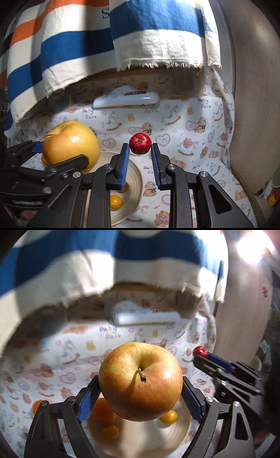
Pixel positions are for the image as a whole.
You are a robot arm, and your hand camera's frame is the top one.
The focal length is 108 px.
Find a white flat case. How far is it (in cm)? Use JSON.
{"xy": [126, 101], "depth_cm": 19.9}
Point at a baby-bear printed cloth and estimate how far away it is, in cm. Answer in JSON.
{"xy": [192, 140], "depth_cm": 22.4}
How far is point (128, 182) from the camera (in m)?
0.191
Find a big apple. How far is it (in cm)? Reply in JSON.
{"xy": [70, 145], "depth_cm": 10.3}
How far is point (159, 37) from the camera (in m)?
0.110
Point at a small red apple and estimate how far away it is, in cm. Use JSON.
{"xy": [140, 143], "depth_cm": 11.3}
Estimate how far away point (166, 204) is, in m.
0.141
